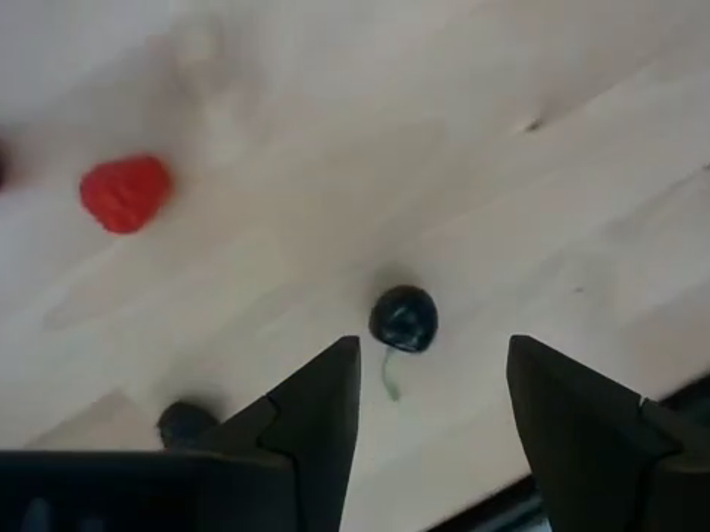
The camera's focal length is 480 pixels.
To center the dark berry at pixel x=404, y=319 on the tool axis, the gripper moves 0.1 centimetres to the left and 2.4 centimetres down.
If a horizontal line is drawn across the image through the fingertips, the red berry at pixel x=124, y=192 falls above it.
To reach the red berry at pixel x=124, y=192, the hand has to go left.
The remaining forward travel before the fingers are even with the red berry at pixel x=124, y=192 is 6.5 centimetres.
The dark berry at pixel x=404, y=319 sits 7.4 centimetres from the gripper's fingertips.
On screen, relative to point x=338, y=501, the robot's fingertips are higher.
